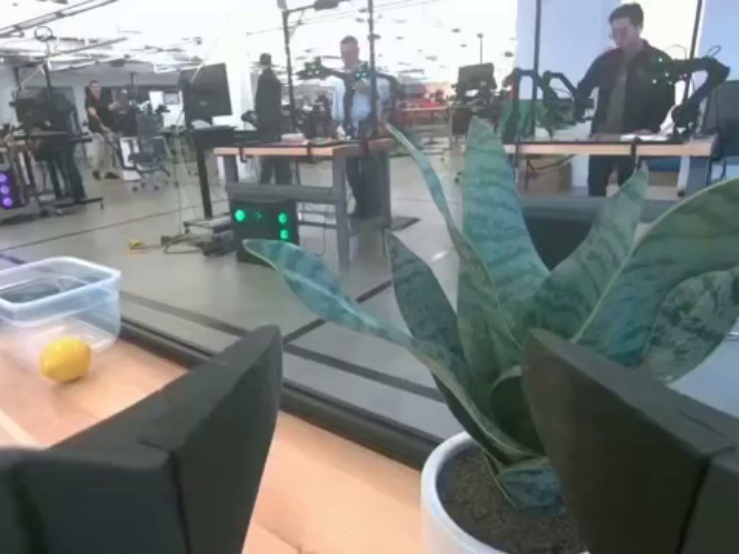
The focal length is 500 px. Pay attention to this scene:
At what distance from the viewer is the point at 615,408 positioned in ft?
0.25

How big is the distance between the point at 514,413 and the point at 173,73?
195.86 inches

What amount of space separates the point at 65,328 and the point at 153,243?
3924mm

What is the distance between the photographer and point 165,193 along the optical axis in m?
4.66

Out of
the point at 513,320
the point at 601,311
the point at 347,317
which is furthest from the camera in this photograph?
the point at 513,320

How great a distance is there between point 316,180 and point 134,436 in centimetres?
375.2

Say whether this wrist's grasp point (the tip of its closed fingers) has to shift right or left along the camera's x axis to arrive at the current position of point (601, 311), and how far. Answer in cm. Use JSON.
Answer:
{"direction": "right", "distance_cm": 5.7}

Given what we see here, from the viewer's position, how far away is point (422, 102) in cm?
415.8

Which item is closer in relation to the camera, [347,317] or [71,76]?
[347,317]

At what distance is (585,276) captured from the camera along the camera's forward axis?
20.7 centimetres

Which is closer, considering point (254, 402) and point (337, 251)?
point (254, 402)

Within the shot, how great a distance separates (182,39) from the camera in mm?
4357

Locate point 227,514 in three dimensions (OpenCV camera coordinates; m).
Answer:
(-0.022, 0.036, 0.076)

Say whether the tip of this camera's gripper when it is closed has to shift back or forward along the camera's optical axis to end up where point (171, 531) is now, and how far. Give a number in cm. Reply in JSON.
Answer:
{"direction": "back", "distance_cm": 5.1}

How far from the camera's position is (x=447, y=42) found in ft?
13.63

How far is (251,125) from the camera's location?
11.709 ft

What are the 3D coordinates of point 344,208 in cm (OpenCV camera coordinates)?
(-17.5, -46.5, 340.7)

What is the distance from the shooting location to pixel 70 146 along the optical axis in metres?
4.49

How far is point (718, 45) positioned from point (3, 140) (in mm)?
5875

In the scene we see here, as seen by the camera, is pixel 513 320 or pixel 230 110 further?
pixel 230 110

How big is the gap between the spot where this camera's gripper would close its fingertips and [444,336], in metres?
0.13

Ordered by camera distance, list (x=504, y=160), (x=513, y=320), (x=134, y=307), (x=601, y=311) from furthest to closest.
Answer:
(x=134, y=307), (x=504, y=160), (x=513, y=320), (x=601, y=311)

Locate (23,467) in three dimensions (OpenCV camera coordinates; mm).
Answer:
(-25, 14, 35)

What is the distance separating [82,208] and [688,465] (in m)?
5.58

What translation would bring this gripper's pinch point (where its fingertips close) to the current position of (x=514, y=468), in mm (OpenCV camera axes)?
(52, 61, 99)

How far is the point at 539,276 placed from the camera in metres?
0.24

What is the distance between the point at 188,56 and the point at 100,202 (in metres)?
1.61
